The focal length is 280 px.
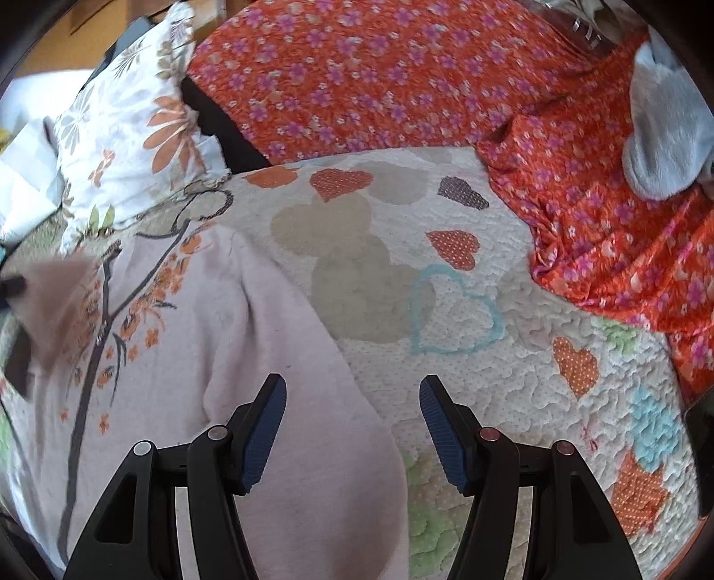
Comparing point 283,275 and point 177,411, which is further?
point 283,275

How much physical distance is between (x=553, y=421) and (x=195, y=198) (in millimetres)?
523

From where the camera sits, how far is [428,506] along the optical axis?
131 mm

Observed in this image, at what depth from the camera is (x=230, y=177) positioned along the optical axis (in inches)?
15.59

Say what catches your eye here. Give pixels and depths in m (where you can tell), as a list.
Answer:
- heart-patterned quilt (446,379)
- flowered white pillow (130,134)
- pink cloth (49,304)
- pale pink garment (268,357): 0.204 m

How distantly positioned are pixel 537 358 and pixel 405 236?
17.8cm

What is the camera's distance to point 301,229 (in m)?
0.291

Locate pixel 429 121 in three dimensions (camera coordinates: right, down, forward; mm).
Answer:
(139, -335, 396)

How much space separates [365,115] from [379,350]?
41.2cm

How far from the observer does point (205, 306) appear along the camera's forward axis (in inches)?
8.63

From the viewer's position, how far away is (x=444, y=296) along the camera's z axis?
0.235m

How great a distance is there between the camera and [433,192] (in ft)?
1.062

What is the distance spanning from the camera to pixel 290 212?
1.019 ft

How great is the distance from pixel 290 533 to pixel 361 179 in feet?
1.279

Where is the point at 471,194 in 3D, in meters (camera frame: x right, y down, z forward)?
(0.163, -0.155, 0.327)

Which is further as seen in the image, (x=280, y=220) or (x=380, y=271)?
(x=280, y=220)

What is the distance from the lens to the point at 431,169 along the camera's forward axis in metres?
0.374

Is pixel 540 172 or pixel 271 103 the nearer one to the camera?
pixel 540 172
